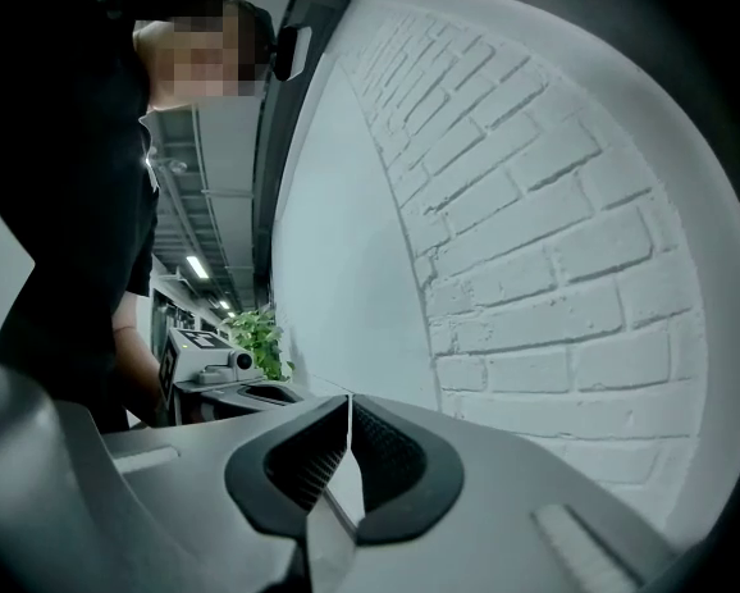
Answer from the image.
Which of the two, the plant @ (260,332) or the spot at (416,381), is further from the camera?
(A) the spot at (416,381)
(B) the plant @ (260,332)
(B) the plant @ (260,332)
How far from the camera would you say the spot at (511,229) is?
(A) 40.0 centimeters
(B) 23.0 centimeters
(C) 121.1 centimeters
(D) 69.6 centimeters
(B) 23.0 centimeters
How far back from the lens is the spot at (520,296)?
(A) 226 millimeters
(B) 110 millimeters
(A) 226 millimeters
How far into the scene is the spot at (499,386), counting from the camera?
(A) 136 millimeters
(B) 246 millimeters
(B) 246 millimeters
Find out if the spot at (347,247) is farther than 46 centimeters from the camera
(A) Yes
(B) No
(A) Yes
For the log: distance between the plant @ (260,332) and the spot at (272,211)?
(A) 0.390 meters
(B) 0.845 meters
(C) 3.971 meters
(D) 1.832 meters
(D) 1.832 meters
